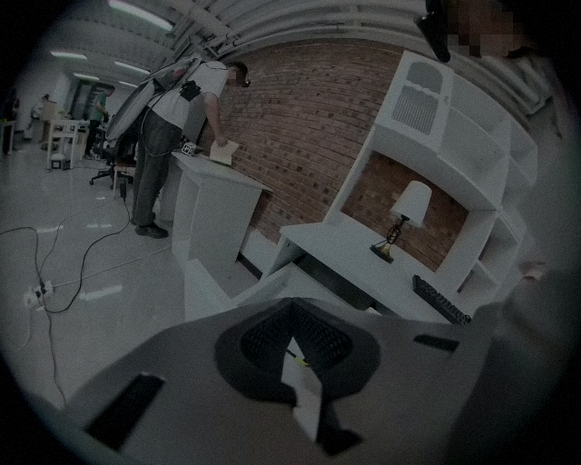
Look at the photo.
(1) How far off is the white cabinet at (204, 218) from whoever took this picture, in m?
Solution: It's roughly 0.71 m from the lens.
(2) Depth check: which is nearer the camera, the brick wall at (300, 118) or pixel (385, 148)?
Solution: Pixel (385, 148) sits closer.
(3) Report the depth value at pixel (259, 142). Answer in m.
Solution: The depth is 1.09 m.
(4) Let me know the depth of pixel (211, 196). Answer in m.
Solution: Close to 0.68 m.
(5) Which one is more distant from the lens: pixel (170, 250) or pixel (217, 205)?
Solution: Pixel (170, 250), I'd say.
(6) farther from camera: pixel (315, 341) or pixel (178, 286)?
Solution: My answer is pixel (178, 286).
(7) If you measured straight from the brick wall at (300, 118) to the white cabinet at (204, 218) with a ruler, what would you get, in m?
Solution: About 1.01 m, straight-line.
